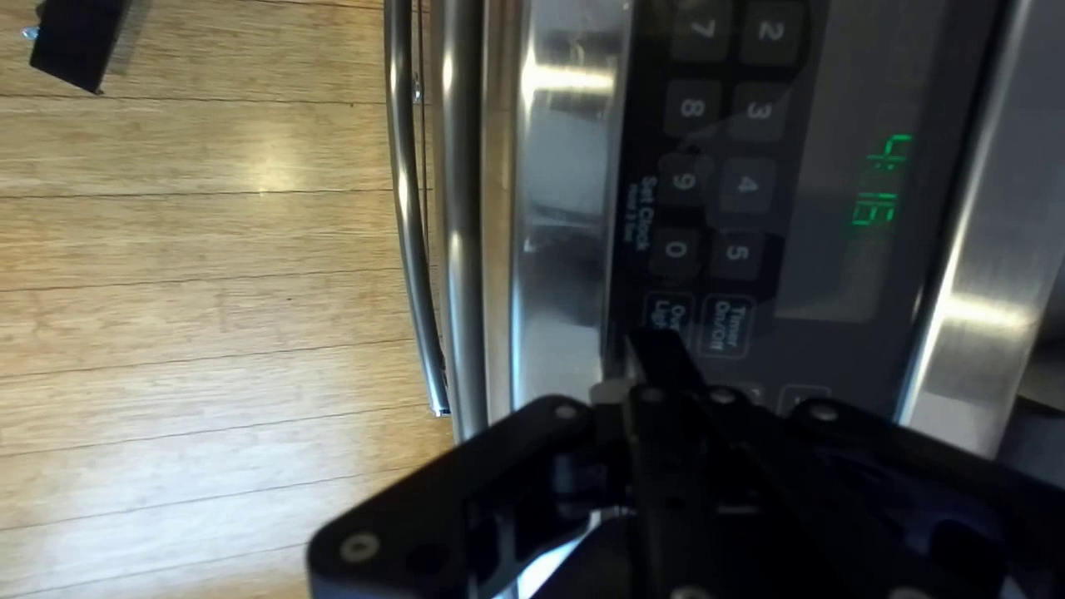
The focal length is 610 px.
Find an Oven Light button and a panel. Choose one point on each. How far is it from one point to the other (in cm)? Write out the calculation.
Oven Light button: at (669, 310), depth ~ 17.5 cm
Panel: at (752, 249), depth ~ 17.0 cm
Offset in the image plane ~ 2.8 cm
Depth offset = 17.5 - 17.0 = 0.5 cm
Distance = sqrt(offset in the image plane**2 + depth offset**2) = sqrt(2.8**2 + 0.5**2) = 2.8 cm
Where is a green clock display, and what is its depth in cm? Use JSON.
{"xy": [882, 179], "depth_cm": 16.5}
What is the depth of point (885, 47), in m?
0.154
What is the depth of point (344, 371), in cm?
110.7
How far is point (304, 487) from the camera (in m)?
1.173
